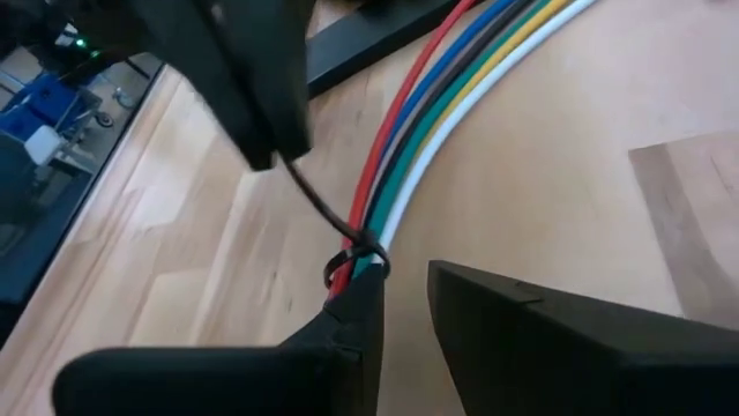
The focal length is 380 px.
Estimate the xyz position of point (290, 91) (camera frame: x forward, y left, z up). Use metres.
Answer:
(0.087, 0.018, 0.027)

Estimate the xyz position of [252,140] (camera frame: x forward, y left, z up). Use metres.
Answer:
(0.090, 0.028, 0.017)

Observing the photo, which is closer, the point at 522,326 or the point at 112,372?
the point at 112,372

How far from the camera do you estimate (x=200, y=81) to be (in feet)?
0.277

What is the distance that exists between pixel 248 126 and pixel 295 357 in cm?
6.6

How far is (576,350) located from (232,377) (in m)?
0.042

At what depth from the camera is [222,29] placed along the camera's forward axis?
8.1 centimetres

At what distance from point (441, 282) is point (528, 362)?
3.5cm

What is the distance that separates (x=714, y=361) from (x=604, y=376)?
0.010 meters

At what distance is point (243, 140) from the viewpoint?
90 mm

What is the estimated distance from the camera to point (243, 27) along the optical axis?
8.1 cm

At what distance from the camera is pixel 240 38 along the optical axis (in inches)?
3.20

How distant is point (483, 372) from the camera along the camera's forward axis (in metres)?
0.075

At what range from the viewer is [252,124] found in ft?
0.288

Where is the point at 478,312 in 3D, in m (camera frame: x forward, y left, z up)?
(0.075, -0.022, -0.020)

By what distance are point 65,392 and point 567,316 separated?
0.195ft

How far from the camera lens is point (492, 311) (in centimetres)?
6.9

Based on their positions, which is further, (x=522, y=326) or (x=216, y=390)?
(x=522, y=326)

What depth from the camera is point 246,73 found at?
84 millimetres
